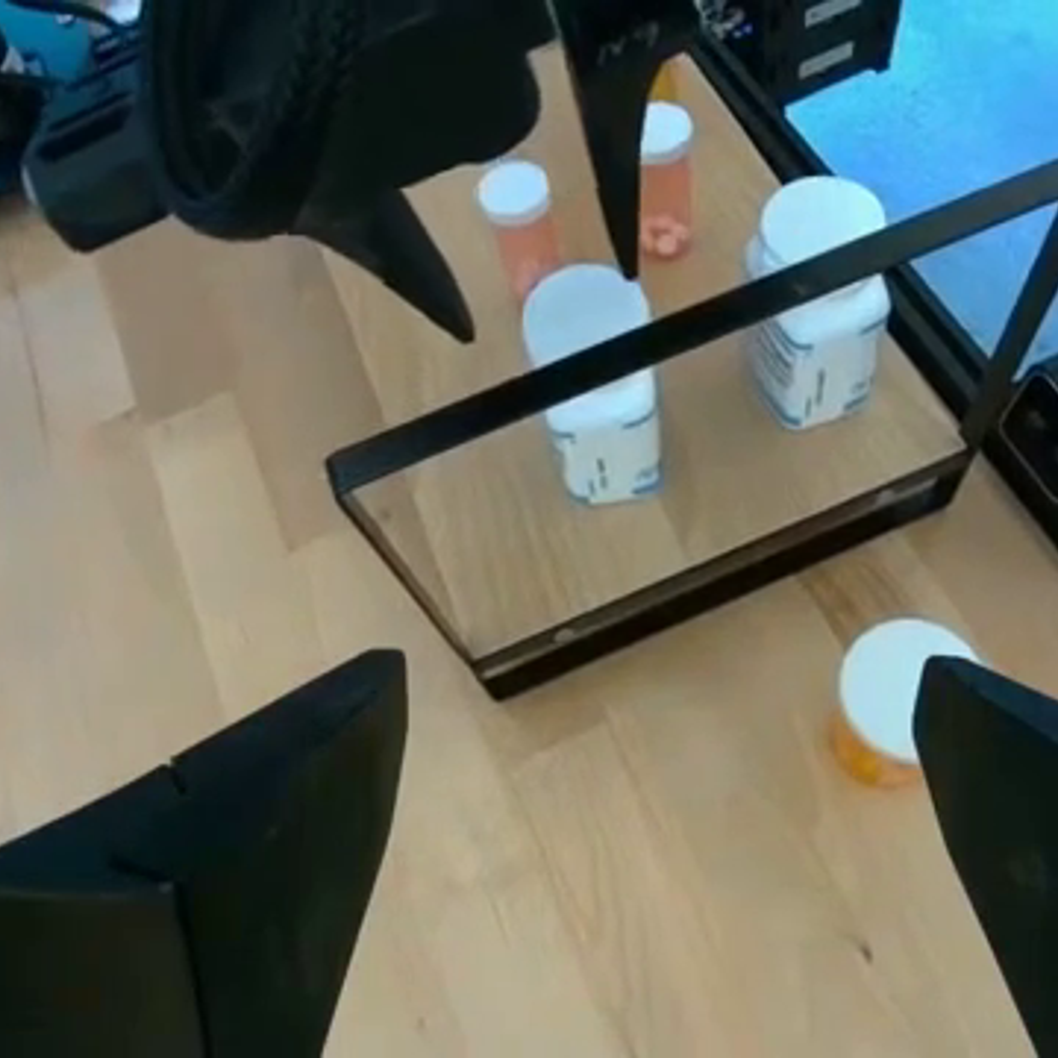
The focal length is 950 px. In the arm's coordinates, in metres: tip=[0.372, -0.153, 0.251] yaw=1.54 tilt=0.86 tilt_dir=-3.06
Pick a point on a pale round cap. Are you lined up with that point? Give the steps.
Pale round cap: at (880, 677)
Where the gripper would land if lowered straight down: (704, 946)
Error right in the picture ≈ 0.061 m
Error up in the picture ≈ 0.070 m
Picture right, in the arm's axes = (cos(yaw), sin(yaw)) = (cos(1.54), sin(1.54)) = (0.031, 1.000)
Picture up, in the arm's axes = (-sin(yaw), cos(yaw)) = (-1.000, 0.031)
Move = error right · picture right + error up · picture up = 0.061 · (0.031, 1.000) + 0.070 · (-1.000, 0.031) = (-0.068, 0.063) m
Goal = tip + move = (0.372, -0.153) + (-0.068, 0.063) = (0.304, -0.090) m
Distance to move = √((-0.068)² + 0.063²) = 0.093 m
Lined up (within 0.02 m)? 0.093 ≥ 0.02, so no
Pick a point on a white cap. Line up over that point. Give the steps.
White cap: at (515, 186)
Where the gripper would land if lowered straight down: (704, 946)
Error right in the picture ≈ -0.051 m
Error up in the picture ≈ 0.247 m
Picture right, in the arm's axes = (cos(yaw), sin(yaw)) = (cos(1.54), sin(1.54)) = (0.031, 1.000)
Picture up, in the arm's axes = (-sin(yaw), cos(yaw)) = (-1.000, 0.031)
Move = error right · picture right + error up · picture up = -0.051 · (0.031, 1.000) + 0.247 · (-1.000, 0.031) = (-0.249, -0.043) m
Goal = tip + move = (0.372, -0.153) + (-0.249, -0.043) = (0.123, -0.196) m
Distance to move = √((-0.249)² + (-0.043)²) = 0.253 m
Lined up to begin with (within 0.02 m)? 0.253 ≥ 0.02, so no
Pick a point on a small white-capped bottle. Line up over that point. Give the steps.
Small white-capped bottle: at (815, 342)
Where the gripper would land if lowered straight down: (704, 946)
Error right in the picture ≈ 0.050 m
Error up in the picture ≈ 0.171 m
Picture right, in the arm's axes = (cos(yaw), sin(yaw)) = (cos(1.54), sin(1.54)) = (0.031, 1.000)
Picture up, in the arm's axes = (-sin(yaw), cos(yaw)) = (-1.000, 0.031)
Move = error right · picture right + error up · picture up = 0.050 · (0.031, 1.000) + 0.171 · (-1.000, 0.031) = (-0.169, 0.055) m
Goal = tip + move = (0.372, -0.153) + (-0.169, 0.055) = (0.203, -0.098) m
Distance to move = √((-0.169)² + 0.055²) = 0.178 m
Lined up to begin with (within 0.02 m)? 0.178 ≥ 0.02, so no
